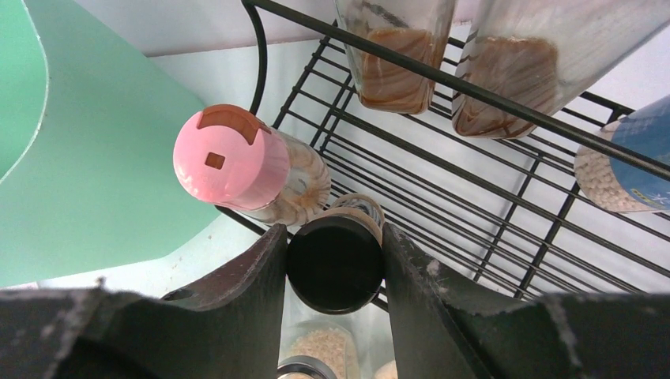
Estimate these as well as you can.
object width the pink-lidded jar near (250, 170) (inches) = 1.7
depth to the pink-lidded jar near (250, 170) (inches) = 6.0
